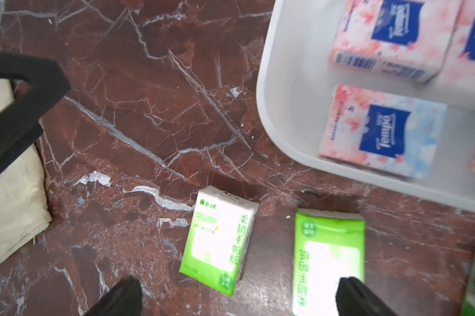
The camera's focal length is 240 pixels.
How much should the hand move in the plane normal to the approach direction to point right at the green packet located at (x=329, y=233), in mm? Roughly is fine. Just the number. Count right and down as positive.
[68, 45]

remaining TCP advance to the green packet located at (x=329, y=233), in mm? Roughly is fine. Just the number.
73

